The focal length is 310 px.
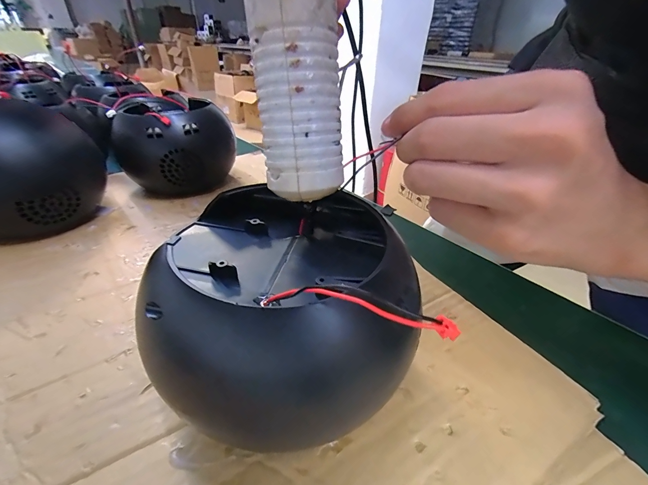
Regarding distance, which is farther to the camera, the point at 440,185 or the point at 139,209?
the point at 139,209

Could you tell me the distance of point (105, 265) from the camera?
0.256m

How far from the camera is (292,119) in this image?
5.16 inches

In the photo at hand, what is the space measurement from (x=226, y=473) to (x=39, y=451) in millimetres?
87

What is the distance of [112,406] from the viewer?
15.9 centimetres

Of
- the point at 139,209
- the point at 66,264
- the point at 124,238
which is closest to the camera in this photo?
the point at 66,264

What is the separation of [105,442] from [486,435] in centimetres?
18.5

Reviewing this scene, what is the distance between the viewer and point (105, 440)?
148 millimetres

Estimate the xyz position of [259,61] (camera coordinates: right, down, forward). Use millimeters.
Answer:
(-27, -74, 127)

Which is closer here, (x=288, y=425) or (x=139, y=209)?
(x=288, y=425)

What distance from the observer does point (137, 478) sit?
13.7cm

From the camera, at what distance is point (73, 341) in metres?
0.193

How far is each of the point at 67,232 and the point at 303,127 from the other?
11.31 inches

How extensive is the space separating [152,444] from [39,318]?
130 mm

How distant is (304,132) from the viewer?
0.133 meters

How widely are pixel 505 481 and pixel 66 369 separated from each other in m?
0.234

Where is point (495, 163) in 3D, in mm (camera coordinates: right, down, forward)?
(72, -33, 131)

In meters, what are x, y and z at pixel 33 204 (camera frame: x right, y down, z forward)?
(-0.239, -0.032, 0.256)

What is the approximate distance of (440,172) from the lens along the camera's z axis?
0.144m

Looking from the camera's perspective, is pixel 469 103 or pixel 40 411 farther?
pixel 40 411

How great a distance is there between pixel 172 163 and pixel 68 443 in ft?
0.832

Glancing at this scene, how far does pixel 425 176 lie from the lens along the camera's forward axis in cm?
14.8

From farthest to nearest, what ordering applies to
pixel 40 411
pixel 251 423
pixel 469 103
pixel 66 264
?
pixel 66 264, pixel 40 411, pixel 469 103, pixel 251 423
